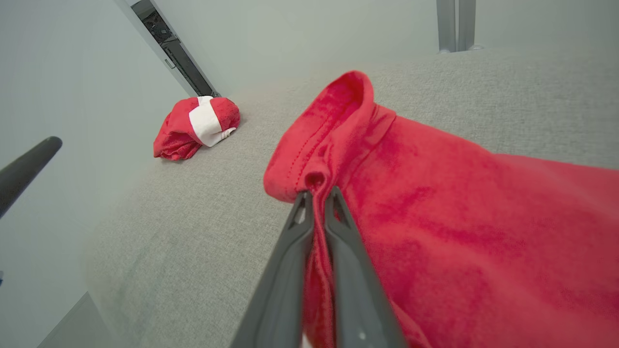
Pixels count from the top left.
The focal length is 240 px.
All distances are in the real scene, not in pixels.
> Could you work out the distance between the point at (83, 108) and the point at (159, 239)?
66.8cm
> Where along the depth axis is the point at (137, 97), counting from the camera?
77.0cm
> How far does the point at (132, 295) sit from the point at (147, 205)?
14.0cm
